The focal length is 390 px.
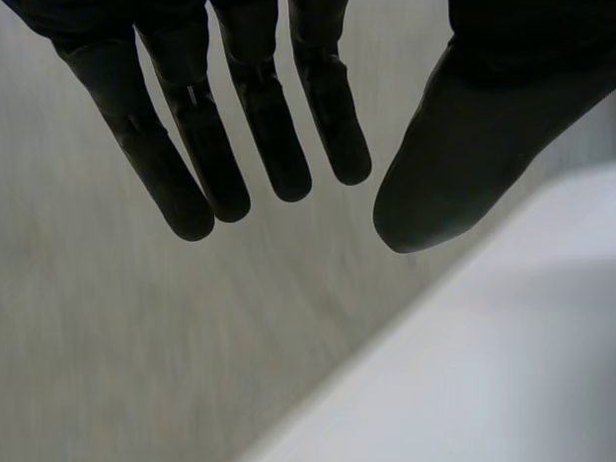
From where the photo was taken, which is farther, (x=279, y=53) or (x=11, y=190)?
(x=279, y=53)

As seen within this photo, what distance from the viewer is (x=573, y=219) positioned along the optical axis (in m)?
0.662

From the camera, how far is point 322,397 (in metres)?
0.581

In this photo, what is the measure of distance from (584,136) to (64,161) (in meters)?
1.108

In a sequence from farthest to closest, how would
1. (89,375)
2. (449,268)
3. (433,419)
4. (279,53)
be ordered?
(449,268) → (279,53) → (89,375) → (433,419)

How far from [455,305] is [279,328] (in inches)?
10.96

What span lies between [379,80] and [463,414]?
1.856 feet

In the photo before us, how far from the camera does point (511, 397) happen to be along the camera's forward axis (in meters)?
0.377

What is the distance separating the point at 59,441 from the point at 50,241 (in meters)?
0.241

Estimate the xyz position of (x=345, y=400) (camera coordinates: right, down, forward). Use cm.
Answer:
(5.2, 23.7, 53.6)

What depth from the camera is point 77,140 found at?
1.633 ft

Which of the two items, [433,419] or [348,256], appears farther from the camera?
[348,256]

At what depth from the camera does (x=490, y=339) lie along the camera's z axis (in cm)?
48.4

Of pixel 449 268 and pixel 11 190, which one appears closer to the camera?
pixel 11 190

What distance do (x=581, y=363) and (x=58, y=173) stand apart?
0.626 meters

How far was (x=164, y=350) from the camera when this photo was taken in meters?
0.511

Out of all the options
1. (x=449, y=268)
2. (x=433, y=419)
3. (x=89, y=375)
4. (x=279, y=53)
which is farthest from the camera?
(x=449, y=268)

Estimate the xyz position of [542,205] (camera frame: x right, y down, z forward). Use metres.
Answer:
(0.478, -0.051, 0.787)

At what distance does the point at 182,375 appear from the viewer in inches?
20.31

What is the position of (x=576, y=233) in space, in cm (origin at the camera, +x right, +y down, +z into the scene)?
(42.9, 0.4, 61.8)

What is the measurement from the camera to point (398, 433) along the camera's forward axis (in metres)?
0.415

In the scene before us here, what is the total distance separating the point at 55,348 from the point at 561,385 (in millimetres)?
554

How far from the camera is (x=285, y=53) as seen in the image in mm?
638
